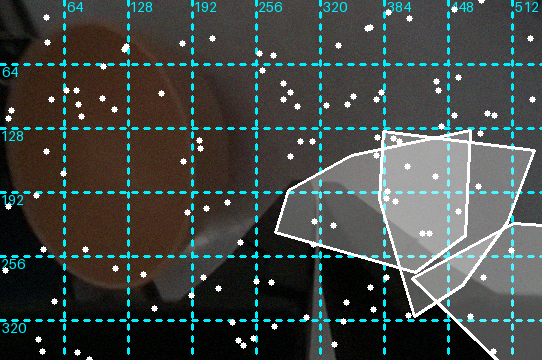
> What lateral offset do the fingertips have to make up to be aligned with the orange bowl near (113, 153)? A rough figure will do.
0.12 meters left
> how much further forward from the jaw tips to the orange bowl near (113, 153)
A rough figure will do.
0.21 meters
